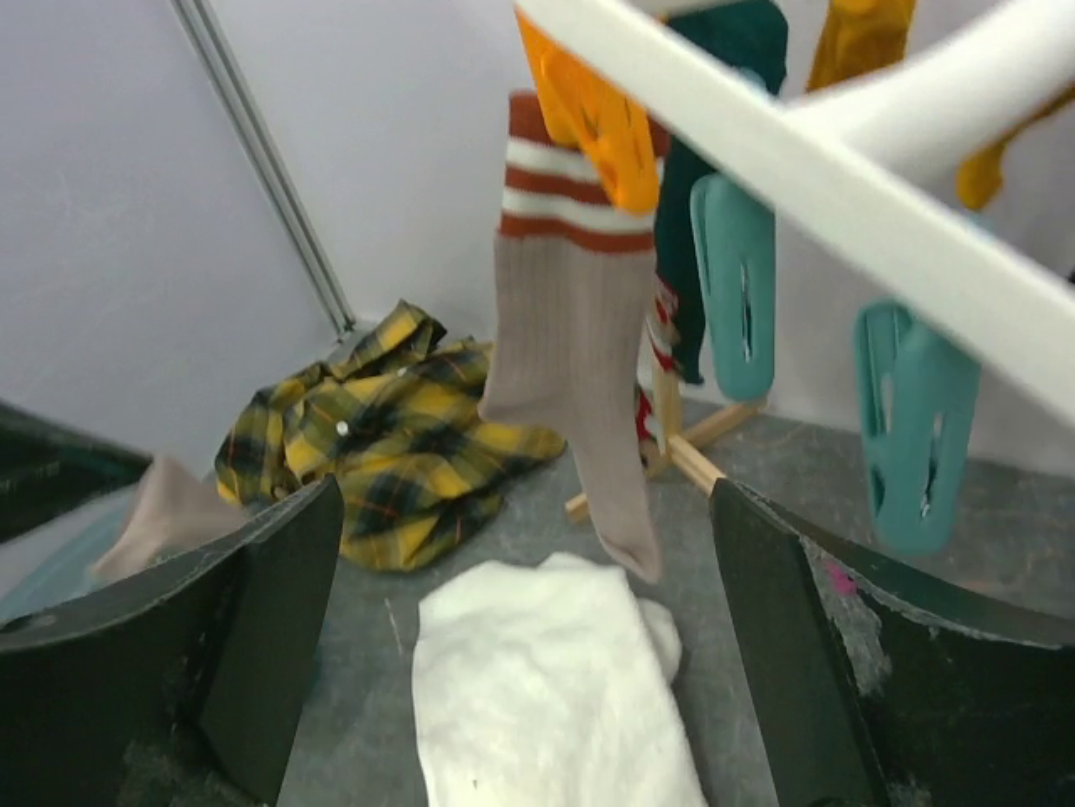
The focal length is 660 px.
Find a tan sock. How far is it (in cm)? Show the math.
Position in the image: (573, 256)
Edge pixels: (498, 339), (640, 335)
Size in the image = √((640 - 498)² + (339 - 335)²) = 142 px
True size ≈ 6.7 cm
Depth = focal length · true size / size in the image = 660 · 6.7 / 142 = 31.1 cm
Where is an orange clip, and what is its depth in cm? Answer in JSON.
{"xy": [588, 113], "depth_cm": 21.3}
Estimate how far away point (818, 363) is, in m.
0.708
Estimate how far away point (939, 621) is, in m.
0.072
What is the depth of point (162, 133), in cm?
79.4
